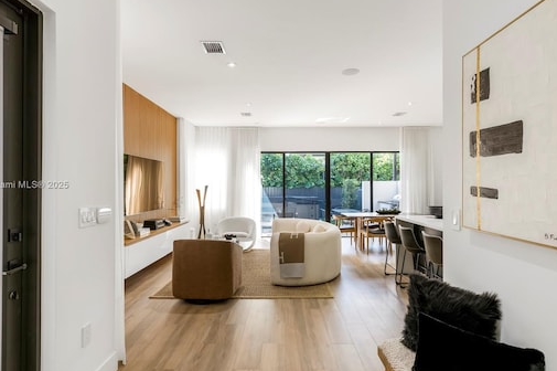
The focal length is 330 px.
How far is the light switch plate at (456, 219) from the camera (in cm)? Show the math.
Endpoints: (456, 208), (456, 230)
Actual span ≈ 12.5 cm
Span in pixels = 230 − 208 = 22 px
Depth = focal length × actual span / span in pixels = 330 × 12.5 / 22 = 187.5 cm
